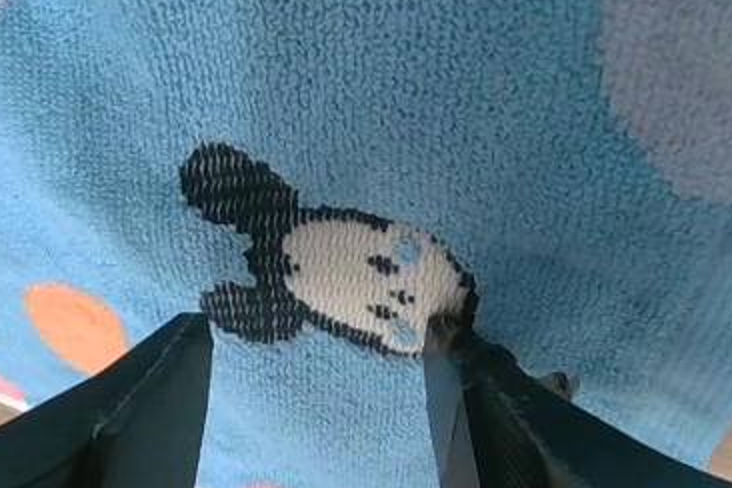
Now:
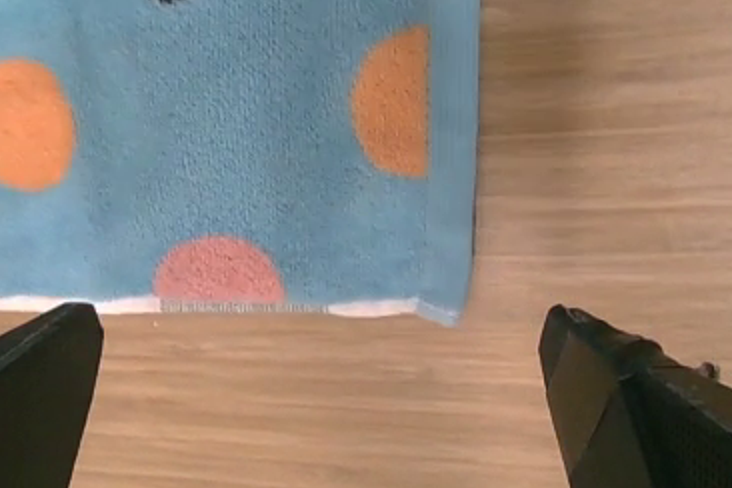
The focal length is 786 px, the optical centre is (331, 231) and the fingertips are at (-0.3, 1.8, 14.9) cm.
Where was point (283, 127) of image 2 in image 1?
[398, 479]
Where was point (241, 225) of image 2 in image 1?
out of view
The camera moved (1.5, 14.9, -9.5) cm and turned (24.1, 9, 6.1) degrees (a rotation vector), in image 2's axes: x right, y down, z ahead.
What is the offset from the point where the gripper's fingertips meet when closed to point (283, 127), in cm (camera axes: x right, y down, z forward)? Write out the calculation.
Match in image 1: (398, 479)
Lens distortion: small
Without the rotation = (398, 479) rotated by (-24.1, -9, -6.1) degrees = (328, 922)
Shift in y = 922 - 127 = 795 px
Pixels from centre = 922 - 231 = 691 px
Depth = (focal length * move down - pixels from centre * move ahead) / shift = (786 * 14.9 - 691 * (-9.5)) / 795 = (11711.4 - (-6564.5)) / 795 = 18275.9 / 795 = 23.0 cm
Right of the camera = (x - centre x) * depth / focal length = (283 - 331) * 23.0 / 786 = -1.4 cm
Down from the camera = (y - centre y) * depth / focal length = (127 - 231) * 23.0 / 786 = -3.0 cm
Offset = (right, down, depth) - fingertips = (-1.4, -3.0, 23.0) - (-0.3, 1.8, 14.9) = (-1.1, -4.8, 8.1) cm
Between the fingers? no
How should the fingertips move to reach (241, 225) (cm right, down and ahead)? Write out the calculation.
Match in image 1: out of view, so can't triangulate
Depth: about 24.9 cm
Right of the camera = (x - centre x) * depth / focal length = (241 - 331) * 24.9 / 786 = -2.9 cm
Down from the camera = (y - centre y) * depth / focal length = (225 - 231) * 24.9 / 786 = -0.2 cm
Offset = (right, down, depth) - fingertips = (-2.9, -0.2, 24.9) - (-0.3, 1.8, 14.9) = (-2.6, -2.0, 10.0) cm
Between the fingers? no
